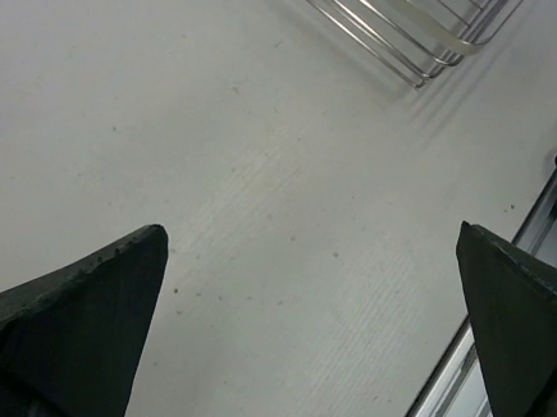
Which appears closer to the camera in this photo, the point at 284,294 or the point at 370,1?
the point at 284,294

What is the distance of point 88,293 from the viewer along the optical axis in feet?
0.36

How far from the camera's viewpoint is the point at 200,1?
1.451 ft

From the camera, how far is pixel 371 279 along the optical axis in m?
0.40

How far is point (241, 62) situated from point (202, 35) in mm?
41

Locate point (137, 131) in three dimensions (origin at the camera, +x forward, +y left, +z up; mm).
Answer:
(401, 109, 61)

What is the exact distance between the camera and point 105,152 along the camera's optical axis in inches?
15.45

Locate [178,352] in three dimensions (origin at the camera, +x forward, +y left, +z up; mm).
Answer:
(363, 68, -99)

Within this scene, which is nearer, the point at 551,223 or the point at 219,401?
the point at 219,401

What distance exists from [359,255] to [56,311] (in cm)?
32.4

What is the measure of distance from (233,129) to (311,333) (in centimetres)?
17.3

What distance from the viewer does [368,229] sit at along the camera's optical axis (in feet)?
1.34

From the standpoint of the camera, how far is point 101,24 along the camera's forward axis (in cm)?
42.1

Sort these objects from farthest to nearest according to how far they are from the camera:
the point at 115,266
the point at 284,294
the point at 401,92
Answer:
the point at 401,92 → the point at 284,294 → the point at 115,266

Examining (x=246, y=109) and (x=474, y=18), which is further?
(x=474, y=18)

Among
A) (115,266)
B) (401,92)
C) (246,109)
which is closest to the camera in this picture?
(115,266)

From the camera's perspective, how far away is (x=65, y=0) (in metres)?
0.42

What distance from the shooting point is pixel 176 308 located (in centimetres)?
37.0

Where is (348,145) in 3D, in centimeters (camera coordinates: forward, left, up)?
(42.8, -6.1, 5.5)

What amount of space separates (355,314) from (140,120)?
0.23 metres

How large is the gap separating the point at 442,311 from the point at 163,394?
0.720 feet

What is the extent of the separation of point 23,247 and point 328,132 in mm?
244

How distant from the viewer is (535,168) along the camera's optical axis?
0.46m
